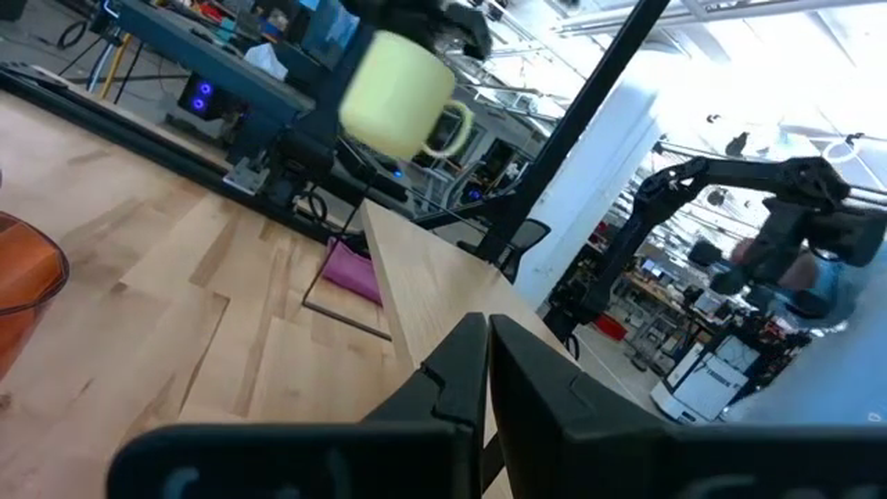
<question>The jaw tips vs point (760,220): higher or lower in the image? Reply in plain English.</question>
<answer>In the image, the jaw tips appear lower than point (760,220).</answer>
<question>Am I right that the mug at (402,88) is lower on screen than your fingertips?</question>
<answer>No.</answer>
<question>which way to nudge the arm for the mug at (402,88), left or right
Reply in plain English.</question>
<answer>The mug at (402,88) is positioned to the gripper's left.</answer>
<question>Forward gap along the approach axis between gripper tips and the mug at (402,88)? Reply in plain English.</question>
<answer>The gripper's remaining advance to be level with the mug at (402,88) is 0.326 meters.</answer>
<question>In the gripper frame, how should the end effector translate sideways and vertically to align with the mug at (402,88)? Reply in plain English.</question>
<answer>In the end effector's frame, pointing the fingers straight at the mug at (402,88) calls for a shift of 0.051 meters to the left and 0.058 meters up.</answer>
